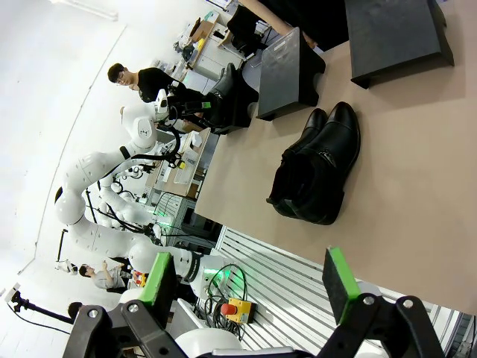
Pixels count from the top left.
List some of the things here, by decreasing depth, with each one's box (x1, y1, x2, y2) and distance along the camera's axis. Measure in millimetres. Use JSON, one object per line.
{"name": "cardboard box", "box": [191, 21, 213, 43], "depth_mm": 3941}
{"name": "black office chair", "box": [227, 5, 267, 57], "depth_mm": 3044}
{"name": "black leather shoe", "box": [203, 63, 237, 128], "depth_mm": 1004}
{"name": "yellow emergency stop box", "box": [226, 298, 256, 324], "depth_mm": 802}
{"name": "black box", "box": [257, 28, 326, 121], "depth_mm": 699}
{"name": "black leather shoe", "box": [266, 108, 328, 218], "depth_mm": 550}
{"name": "black leather shoe", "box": [284, 102, 361, 224], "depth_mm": 481}
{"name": "black box", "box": [345, 0, 454, 88], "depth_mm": 407}

